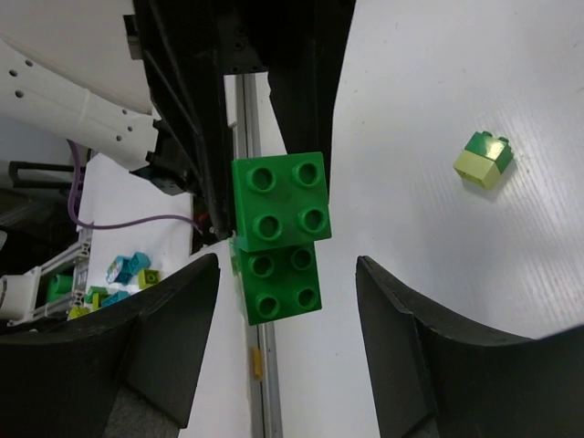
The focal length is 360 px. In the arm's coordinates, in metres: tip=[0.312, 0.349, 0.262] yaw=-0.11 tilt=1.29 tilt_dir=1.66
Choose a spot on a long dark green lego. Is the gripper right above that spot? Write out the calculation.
Long dark green lego: pixel (280, 193)
Spot straight below the gripper: (285, 262)
Gap right in the image ≈ 0.019 m
Gap up in the image ≈ 0.015 m
Image right, in the arm's axes = (cos(yaw), sin(yaw)) = (cos(-0.11), sin(-0.11)) = (0.994, -0.110)
Image up, in the arm's axes = (-sin(yaw), cos(yaw)) = (0.110, 0.994)
Move = gap right · image right + gap up · image up = 0.019 · (0.994, -0.110) + 0.015 · (0.110, 0.994) = (0.021, 0.013) m
Goal = tip + move = (0.312, 0.349) + (0.021, 0.013) = (0.333, 0.362) m
Length of the move = √(0.021² + 0.013²) = 0.025 m
Lined up (within 0.02 m)? 0.025 ≥ 0.02, so no
